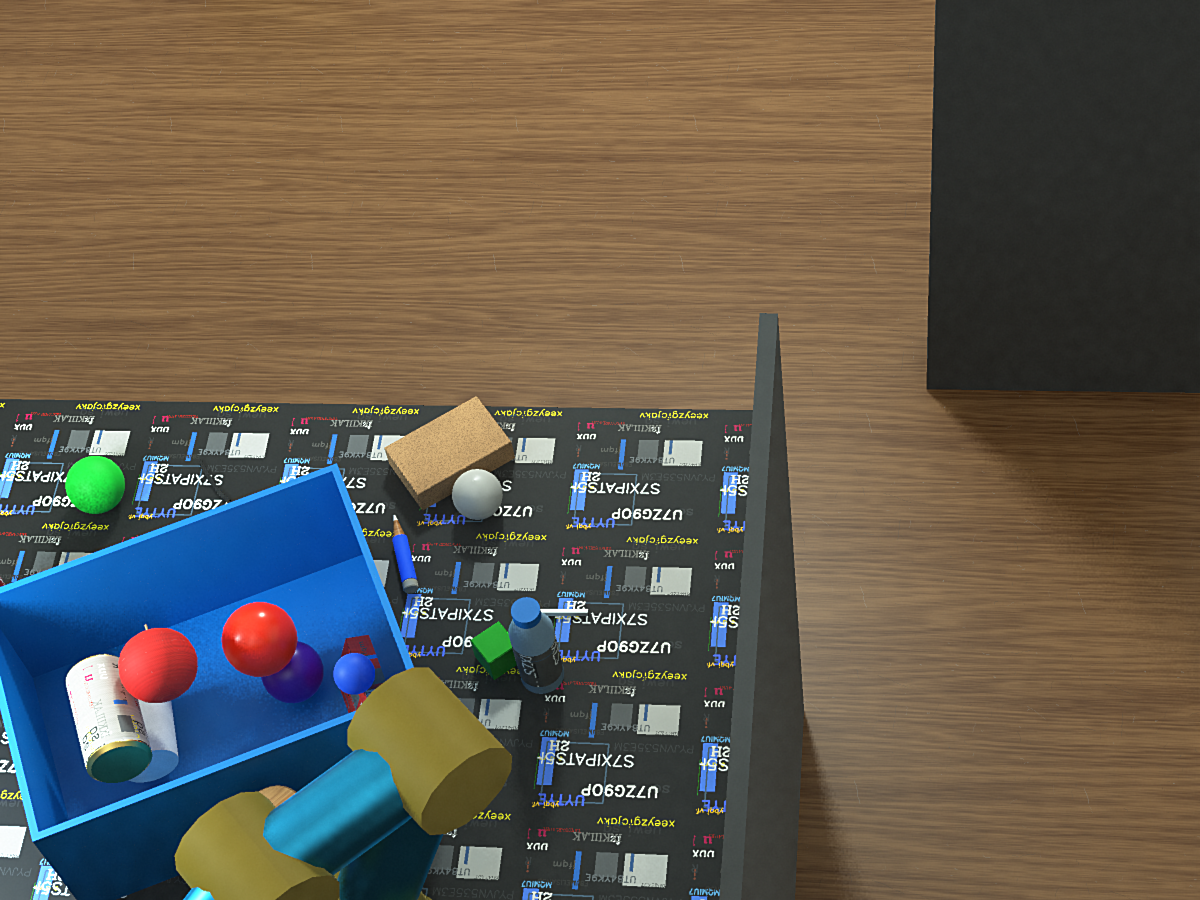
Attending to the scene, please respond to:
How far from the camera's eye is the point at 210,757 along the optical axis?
233.4 cm

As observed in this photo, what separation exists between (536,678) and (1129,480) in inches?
51.92

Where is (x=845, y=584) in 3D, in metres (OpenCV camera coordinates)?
(0.363, 0.199, 3.240)

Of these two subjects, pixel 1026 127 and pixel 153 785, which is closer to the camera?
pixel 153 785

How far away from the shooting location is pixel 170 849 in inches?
87.26

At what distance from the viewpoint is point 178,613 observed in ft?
7.94

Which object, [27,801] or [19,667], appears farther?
[19,667]

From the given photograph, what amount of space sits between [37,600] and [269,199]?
1605 mm

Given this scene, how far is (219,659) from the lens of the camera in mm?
2402

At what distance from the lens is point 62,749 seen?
2.36 meters

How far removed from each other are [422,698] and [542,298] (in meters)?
1.73

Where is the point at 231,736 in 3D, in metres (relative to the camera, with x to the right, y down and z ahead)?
(-0.394, 0.306, 2.345)

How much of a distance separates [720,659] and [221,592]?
555mm

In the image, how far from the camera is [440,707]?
194.1 centimetres

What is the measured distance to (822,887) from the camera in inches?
117.09

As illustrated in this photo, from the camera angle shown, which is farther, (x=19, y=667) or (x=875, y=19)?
(x=875, y=19)

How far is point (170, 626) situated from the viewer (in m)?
2.43
